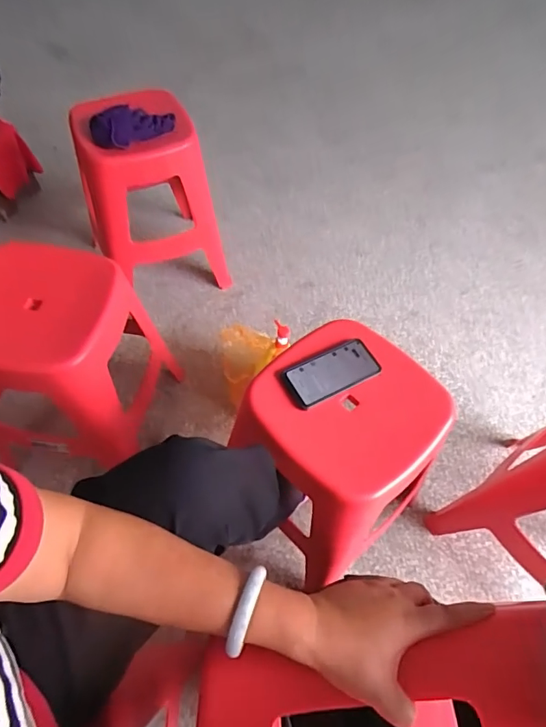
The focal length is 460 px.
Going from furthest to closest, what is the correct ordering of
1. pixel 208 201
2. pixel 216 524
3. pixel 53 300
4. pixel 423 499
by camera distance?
pixel 208 201 > pixel 423 499 > pixel 53 300 > pixel 216 524

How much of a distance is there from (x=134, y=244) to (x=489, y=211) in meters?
1.264

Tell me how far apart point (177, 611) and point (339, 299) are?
1.267m

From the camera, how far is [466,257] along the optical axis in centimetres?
167.2

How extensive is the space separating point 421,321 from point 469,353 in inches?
6.76

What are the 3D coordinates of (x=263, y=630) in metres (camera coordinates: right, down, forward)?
(-0.008, 0.219, 0.365)

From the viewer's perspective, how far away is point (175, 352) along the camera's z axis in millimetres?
1328

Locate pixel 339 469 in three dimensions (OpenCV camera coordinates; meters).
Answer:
(0.113, 0.183, 0.788)

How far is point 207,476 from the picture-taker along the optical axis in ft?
1.513

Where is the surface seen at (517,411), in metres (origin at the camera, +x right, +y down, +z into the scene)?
(0.665, 0.134, 1.276)

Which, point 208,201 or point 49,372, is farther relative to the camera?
point 208,201

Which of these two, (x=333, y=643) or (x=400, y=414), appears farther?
(x=400, y=414)

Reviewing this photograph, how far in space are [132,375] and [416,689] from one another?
113.1cm

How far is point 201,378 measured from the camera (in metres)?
1.294

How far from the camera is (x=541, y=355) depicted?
1373 mm

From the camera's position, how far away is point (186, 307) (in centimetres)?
152.3

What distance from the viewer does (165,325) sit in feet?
4.539

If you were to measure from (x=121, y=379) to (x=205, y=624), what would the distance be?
1071mm

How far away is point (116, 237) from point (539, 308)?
4.197ft

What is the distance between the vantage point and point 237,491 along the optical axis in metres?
0.492

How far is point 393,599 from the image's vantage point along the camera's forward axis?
412 mm

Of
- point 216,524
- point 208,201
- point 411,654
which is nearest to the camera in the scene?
point 411,654

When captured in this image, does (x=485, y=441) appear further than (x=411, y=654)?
Yes
